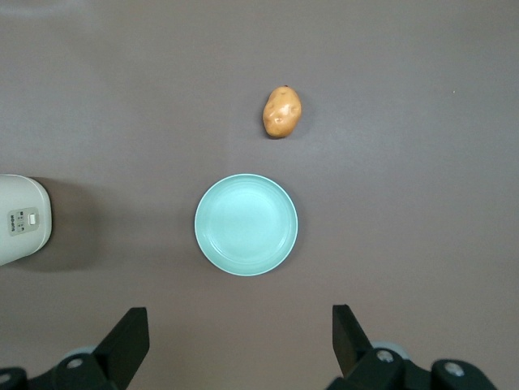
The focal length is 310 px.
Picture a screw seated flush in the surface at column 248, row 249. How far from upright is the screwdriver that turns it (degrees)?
1
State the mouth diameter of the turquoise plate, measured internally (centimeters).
18.4
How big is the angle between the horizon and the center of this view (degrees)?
85
